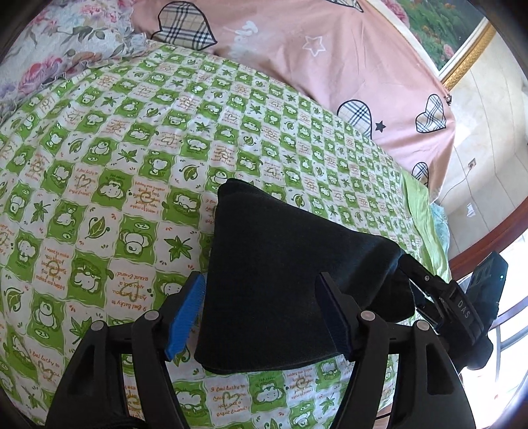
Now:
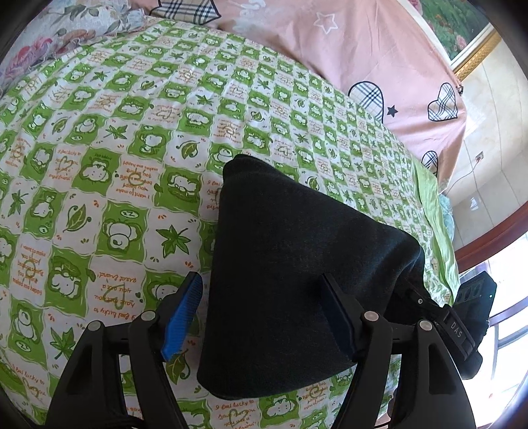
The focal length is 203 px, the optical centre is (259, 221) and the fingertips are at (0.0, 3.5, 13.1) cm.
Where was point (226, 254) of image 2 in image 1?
[219, 260]
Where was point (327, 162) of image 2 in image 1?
[313, 180]
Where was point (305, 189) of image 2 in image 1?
[287, 207]
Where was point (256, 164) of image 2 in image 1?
[244, 187]
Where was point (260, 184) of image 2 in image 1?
[248, 203]
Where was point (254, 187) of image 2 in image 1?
[243, 205]
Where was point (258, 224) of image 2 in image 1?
[245, 233]
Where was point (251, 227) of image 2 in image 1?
[240, 236]
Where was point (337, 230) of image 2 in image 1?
[318, 241]
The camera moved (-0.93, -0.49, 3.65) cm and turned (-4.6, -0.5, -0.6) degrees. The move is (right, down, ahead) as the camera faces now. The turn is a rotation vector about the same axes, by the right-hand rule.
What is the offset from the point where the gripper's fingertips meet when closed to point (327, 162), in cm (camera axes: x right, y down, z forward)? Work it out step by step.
Match in image 1: (313, 180)
Lens distortion: too large to triangulate
Depth by eye ≈ 31.8 cm
Right of the camera ≈ 11.3 cm
Down from the camera ≈ -9.9 cm
Offset = (right, down, depth) - fingertips = (11.3, -9.9, 31.8) - (0.0, 3.5, 13.1) = (11.3, -13.4, 18.7) cm
Between the fingers? no
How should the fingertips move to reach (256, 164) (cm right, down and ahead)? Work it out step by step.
Match in image 1: (244, 187)
Lens distortion: small
Without the rotation = (244, 187) rotated by (4.6, 0.5, 0.6) degrees = (246, 170)
Shift in x = 246 - 256 = -10 px
Pixels from centre = 246 - 259 = -13 px
Depth = (focal length × move right - pixels from centre × move ahead) / shift = (203 × (-0.93) - (-13) × 3.65) / (-10) = (-188.79 - (-47.45)) / (-10) = -141.34 / (-10) = 14.1 cm
Right of the camera = (x - centre x) × depth / focal length = (256 - 259) × 14.1 / 203 = -0.2 cm
Down from the camera = (y - centre y) × depth / focal length = (164 - 221) × 14.1 / 203 = -4.0 cm
Offset = (right, down, depth) - fingertips = (-0.2, -4.0, 14.1) - (0.0, 3.5, 13.1) = (-0.2, -7.5, 1.0) cm
Between the fingers? no
